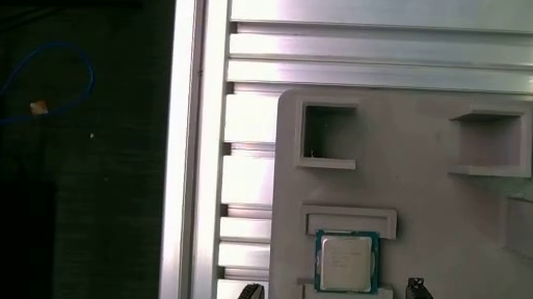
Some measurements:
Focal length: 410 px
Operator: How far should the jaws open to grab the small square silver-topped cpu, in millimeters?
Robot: 35 millimeters
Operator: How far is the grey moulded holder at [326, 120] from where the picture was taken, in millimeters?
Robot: 260 millimeters
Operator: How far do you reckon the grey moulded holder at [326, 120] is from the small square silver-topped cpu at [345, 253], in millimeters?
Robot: 82 millimeters
